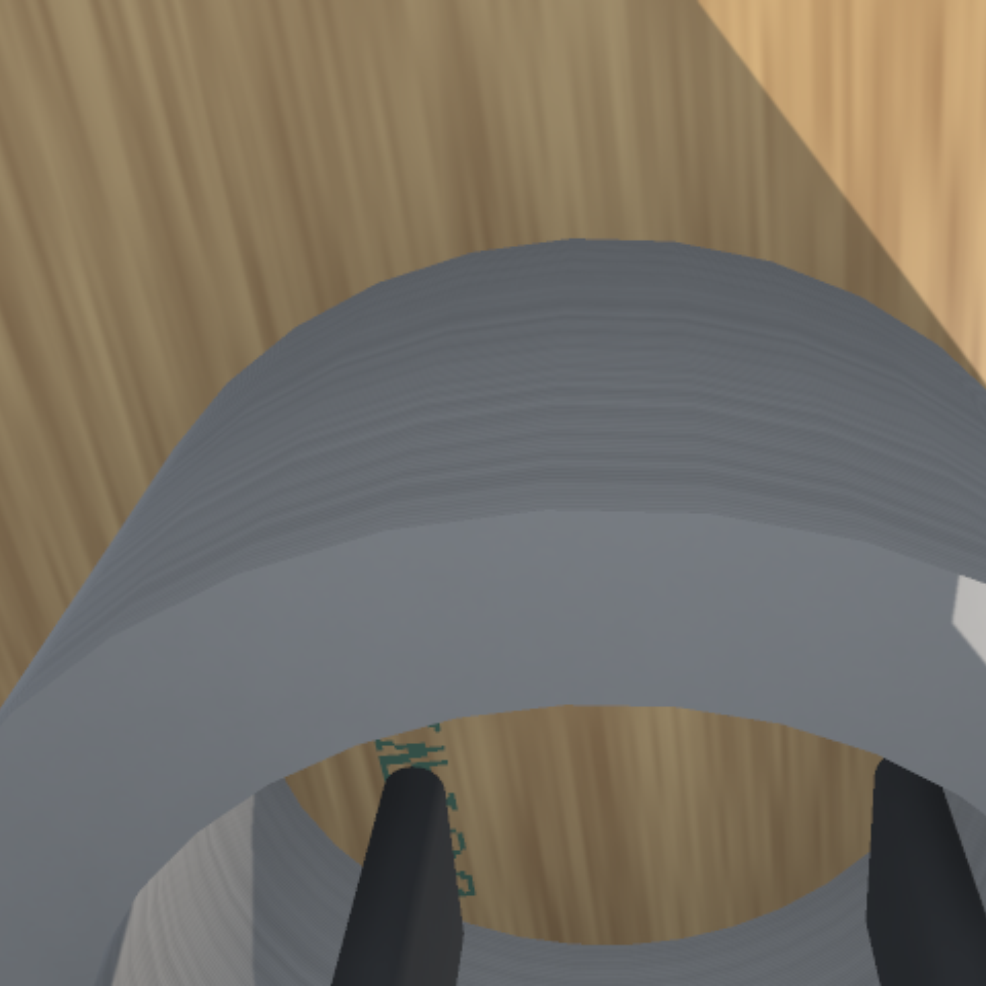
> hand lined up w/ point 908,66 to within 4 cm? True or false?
False
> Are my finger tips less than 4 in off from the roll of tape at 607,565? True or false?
True
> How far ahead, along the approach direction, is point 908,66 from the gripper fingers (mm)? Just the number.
24
